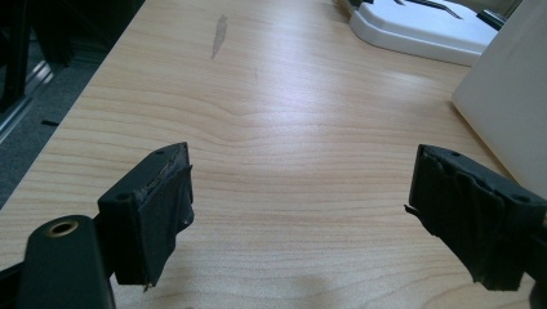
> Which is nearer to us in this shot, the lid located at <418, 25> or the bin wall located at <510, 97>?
bin wall
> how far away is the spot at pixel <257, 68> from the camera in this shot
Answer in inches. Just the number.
10.3
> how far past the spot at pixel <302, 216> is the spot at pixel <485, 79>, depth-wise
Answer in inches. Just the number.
3.7
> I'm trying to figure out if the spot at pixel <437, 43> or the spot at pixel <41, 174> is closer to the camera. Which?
spot at pixel <41, 174>
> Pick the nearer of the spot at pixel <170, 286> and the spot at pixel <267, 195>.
spot at pixel <170, 286>
